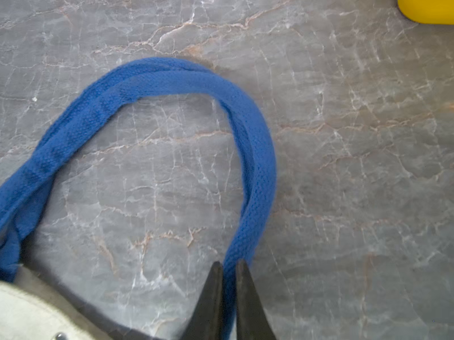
the yellow box @ x=450, y=12 from fingertips, gripper axes (millimeters):
right by 155; up by 118; forward by 102
